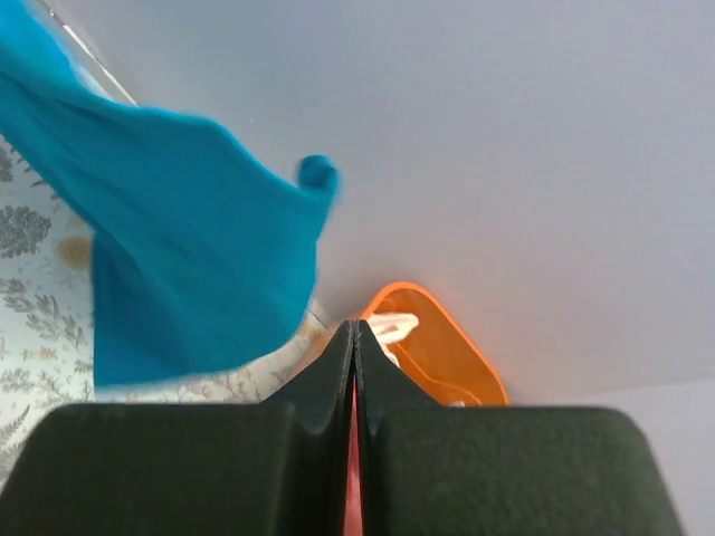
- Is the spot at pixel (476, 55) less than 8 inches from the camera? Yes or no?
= No.
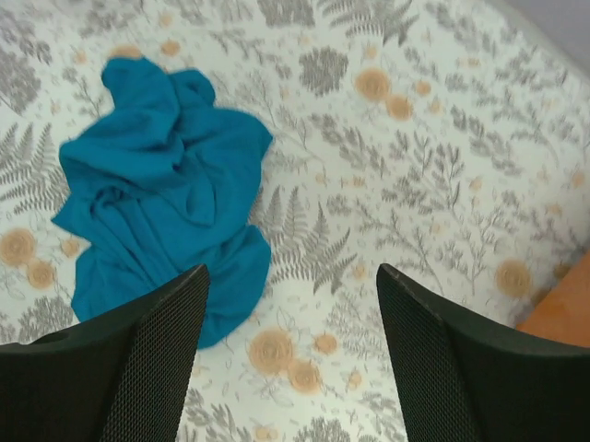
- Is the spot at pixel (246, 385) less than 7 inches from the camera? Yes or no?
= No.
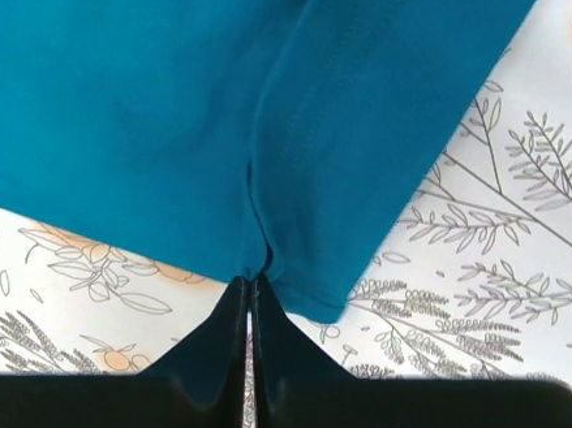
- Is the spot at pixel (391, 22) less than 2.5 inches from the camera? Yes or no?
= No.
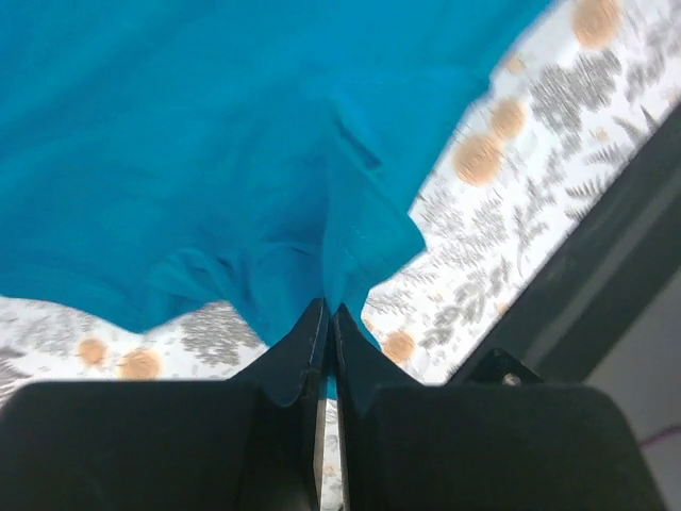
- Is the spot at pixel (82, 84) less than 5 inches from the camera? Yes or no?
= No.
